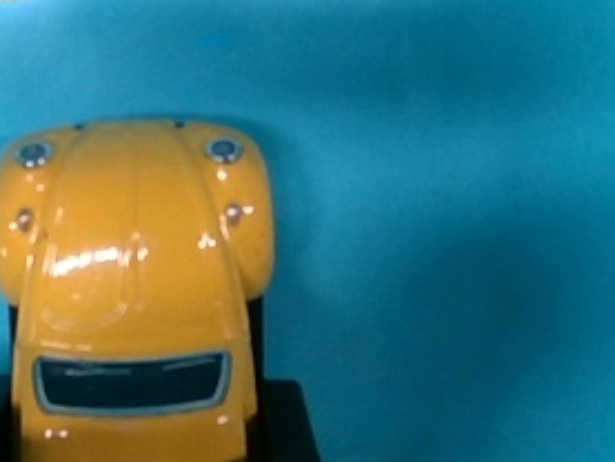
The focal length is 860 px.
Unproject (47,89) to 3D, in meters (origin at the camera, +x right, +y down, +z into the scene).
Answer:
(-0.051, -0.028, 0.163)

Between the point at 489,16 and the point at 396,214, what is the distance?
0.042 metres

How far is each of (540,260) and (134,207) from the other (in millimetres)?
87

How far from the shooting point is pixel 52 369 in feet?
0.432

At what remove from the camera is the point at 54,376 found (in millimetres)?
132

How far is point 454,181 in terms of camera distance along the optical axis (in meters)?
0.175

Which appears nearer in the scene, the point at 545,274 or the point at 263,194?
the point at 263,194

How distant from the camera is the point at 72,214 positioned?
0.134m

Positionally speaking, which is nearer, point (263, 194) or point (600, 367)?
point (263, 194)

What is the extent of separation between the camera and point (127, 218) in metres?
0.135

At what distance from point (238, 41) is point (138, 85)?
21mm

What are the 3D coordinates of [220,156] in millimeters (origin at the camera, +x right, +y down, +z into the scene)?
(-15, -13, 143)

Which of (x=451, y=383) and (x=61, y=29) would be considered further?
(x=451, y=383)

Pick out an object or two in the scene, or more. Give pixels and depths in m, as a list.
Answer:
- yellow beetle car (132, 354): 0.133 m

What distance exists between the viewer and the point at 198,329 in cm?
13.5

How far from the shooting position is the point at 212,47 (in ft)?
0.538

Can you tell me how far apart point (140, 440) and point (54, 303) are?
0.081ft

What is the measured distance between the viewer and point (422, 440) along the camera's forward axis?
0.188m
